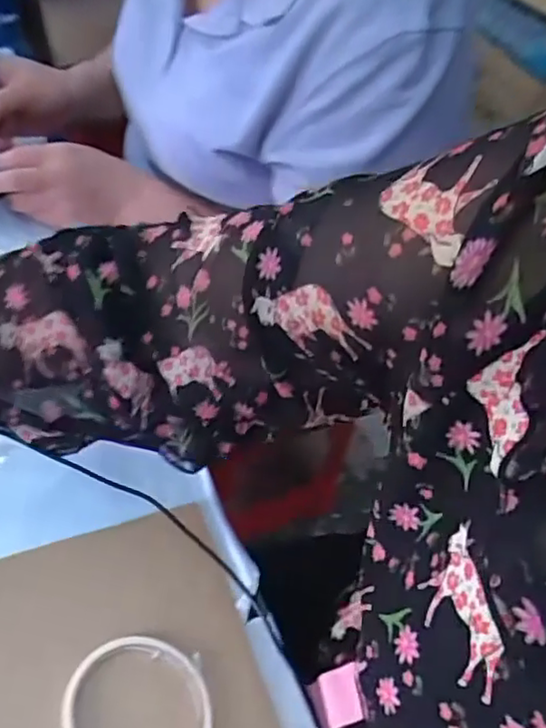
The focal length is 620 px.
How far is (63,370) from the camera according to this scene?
335 mm

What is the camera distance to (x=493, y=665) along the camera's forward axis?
21.4 centimetres

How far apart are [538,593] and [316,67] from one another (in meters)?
0.380

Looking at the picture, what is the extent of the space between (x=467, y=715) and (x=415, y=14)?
398 millimetres

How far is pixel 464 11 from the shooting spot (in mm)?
454

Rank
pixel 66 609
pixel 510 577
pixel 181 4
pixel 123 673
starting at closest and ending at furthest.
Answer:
pixel 510 577 < pixel 123 673 < pixel 66 609 < pixel 181 4

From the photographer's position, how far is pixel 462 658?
0.726 feet

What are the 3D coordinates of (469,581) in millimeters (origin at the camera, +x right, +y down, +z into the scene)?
(66, 77, 224)

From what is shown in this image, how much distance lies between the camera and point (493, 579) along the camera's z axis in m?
0.205

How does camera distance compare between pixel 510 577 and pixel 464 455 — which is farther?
pixel 464 455

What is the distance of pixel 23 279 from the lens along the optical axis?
31.7 centimetres

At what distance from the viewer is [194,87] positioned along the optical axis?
1.728 ft

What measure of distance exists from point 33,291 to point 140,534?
197 mm

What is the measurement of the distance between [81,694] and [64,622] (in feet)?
0.198

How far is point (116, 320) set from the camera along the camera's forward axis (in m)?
0.319

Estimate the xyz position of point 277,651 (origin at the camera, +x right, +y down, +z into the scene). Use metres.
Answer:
(0.000, 0.188, 0.395)

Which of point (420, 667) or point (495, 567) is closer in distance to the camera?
point (495, 567)

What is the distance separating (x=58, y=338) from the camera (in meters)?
0.327

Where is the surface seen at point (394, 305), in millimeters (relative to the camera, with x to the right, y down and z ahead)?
(45, -21, 256)

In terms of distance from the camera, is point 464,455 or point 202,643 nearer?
point 464,455

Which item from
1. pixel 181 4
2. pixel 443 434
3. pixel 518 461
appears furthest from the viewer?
pixel 181 4

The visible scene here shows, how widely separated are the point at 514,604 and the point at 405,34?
0.361 m

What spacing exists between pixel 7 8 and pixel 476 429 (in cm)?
88.6
